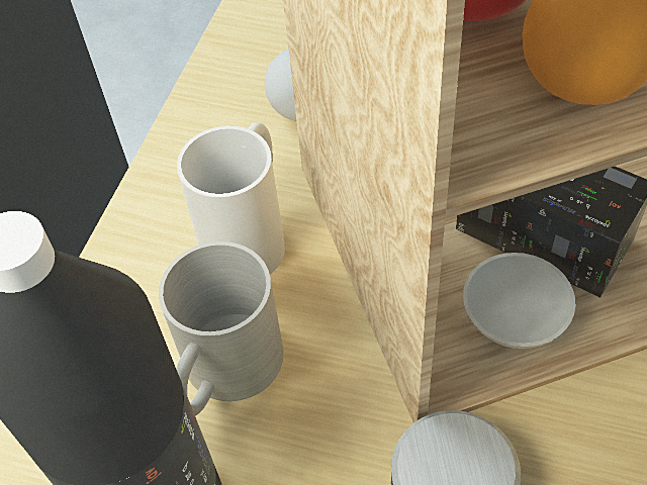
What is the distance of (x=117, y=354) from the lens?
0.41m

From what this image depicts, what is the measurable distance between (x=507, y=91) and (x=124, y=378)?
0.25 m

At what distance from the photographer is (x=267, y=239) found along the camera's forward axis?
69.1 centimetres

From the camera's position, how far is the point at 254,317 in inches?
23.16

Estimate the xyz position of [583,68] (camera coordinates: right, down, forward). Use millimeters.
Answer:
(126, -85, 430)

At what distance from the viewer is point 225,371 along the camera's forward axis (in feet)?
2.04

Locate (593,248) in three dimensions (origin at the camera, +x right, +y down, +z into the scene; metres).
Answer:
(0.197, 0.004, 0.647)

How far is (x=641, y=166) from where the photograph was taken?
2.497 ft

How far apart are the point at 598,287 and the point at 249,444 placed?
288 millimetres

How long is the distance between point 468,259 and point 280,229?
0.15m

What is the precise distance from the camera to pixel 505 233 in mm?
697

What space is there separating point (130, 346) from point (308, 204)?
1.218 ft

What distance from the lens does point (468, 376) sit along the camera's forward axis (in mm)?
653

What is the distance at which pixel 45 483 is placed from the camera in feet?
2.07

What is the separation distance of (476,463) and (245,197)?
0.24 m

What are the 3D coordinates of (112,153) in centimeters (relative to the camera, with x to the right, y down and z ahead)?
(-29.7, -12.6, 126.1)

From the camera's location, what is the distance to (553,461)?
61.9 centimetres
